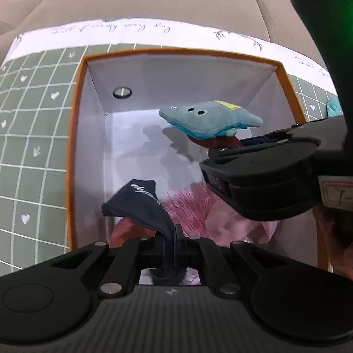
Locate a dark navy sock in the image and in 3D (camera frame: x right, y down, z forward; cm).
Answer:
(141, 201), at (-2.6, 1.8, 14.4)

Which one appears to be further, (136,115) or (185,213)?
(136,115)

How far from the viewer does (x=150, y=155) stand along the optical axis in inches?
10.14

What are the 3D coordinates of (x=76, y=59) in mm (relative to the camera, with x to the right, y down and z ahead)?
(-177, -211, 286)

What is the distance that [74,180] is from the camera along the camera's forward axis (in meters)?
0.138

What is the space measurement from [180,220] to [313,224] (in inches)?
5.91

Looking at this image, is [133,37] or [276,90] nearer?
[276,90]

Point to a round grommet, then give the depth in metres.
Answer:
(122,93), 0.225 metres

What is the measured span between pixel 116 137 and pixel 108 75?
0.090m

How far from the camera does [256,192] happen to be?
0.218 feet

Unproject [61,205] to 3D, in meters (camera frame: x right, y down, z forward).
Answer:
(-0.148, 0.037, 0.230)

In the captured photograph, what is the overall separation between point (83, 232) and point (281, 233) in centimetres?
21.1

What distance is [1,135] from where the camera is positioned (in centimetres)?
23.8

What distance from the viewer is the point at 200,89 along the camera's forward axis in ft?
0.774

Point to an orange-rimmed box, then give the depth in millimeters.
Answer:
(74, 152), 141 millimeters

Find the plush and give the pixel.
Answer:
(209, 119)

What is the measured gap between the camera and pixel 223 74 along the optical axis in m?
0.207

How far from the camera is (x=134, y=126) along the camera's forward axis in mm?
264

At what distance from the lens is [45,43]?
293 mm

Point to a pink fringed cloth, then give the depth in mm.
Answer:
(197, 212), 241 mm

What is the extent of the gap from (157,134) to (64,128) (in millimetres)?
137

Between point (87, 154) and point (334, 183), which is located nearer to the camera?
point (334, 183)
